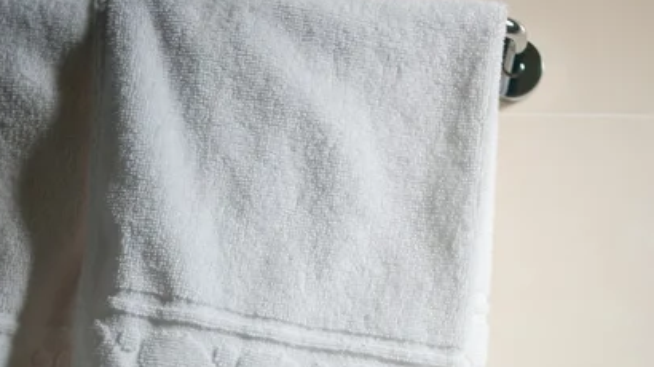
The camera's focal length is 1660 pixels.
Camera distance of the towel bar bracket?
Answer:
784 mm
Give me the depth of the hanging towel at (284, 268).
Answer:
684 mm
